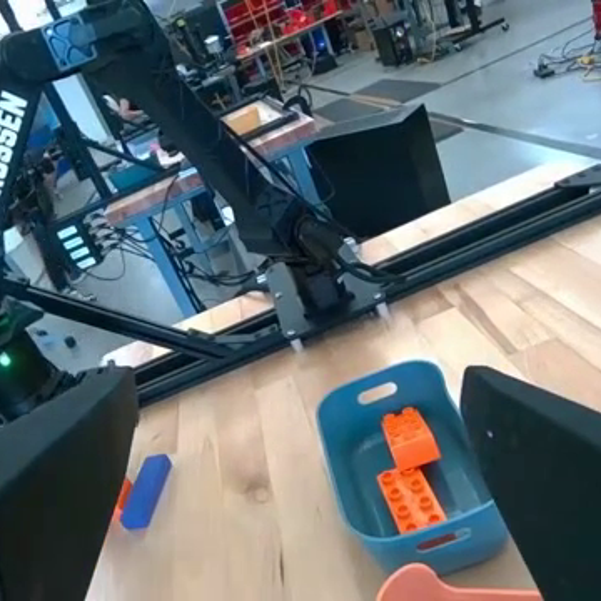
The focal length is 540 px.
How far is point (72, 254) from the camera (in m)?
1.889
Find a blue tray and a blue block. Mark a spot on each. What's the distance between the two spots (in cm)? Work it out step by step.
Blue tray: at (454, 543), depth ≈ 31.1 cm
Blue block: at (136, 516), depth ≈ 48.5 cm
Offset across the image ≈ 23.1 cm
Depth offset = 48.5 − 31.1 = 17.4 cm
Straight-line distance = √(offset across the image² + depth offset²) = √(23.1² + 17.4²) = 28.9 cm
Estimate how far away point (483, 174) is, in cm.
288.3
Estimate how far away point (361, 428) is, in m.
0.447
